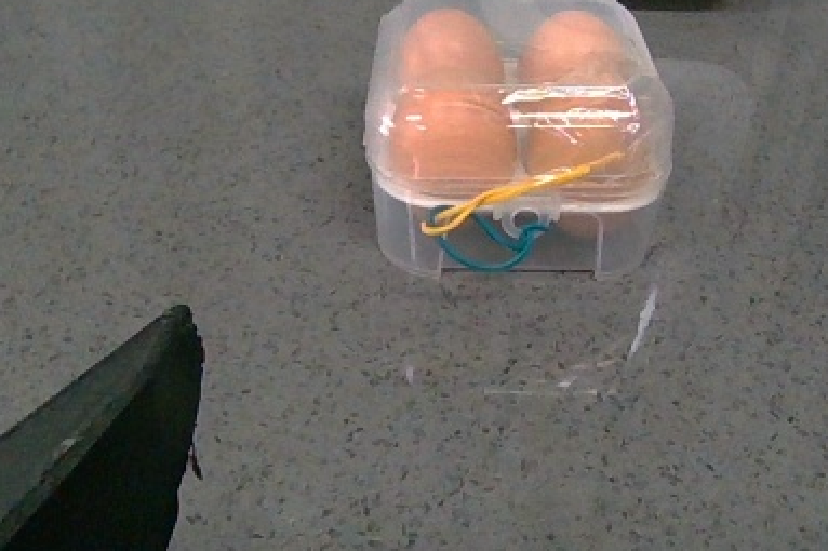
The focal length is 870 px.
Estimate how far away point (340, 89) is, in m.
0.398
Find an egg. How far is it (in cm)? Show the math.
Position in the image: (448, 48)
Opposite edges: (401, 46), (498, 46)
Size in pixels = 498 - 401 = 97 px
Actual size ≈ 3.5 cm
Distance = focal length × actual size / size in pixels = 870 × 3.5 / 97 = 31.4 cm
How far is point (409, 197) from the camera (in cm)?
27.5
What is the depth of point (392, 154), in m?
0.276
